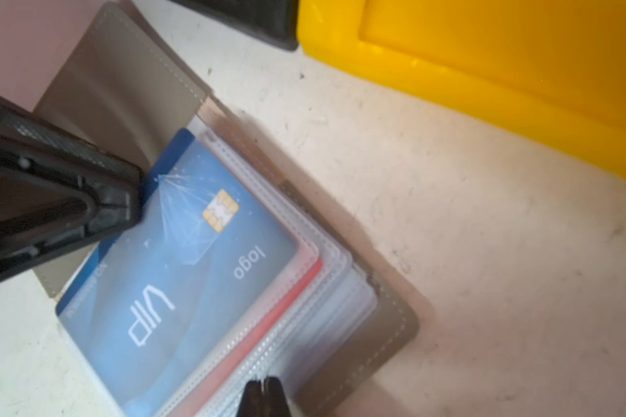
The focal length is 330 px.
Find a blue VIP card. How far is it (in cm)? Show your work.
Position in the image: (169, 284)
Opposite edges: (90, 363), (243, 187)
Size in pixels = sqrt((243 - 90)^2 + (363 - 187)^2) = 233 px
True size: about 8.3 cm
Depth = focal length * true size / size in pixels = 330 * 8.3 / 233 = 11.8 cm
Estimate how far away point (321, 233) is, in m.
0.097
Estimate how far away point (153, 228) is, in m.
0.114
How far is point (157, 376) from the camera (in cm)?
11.1
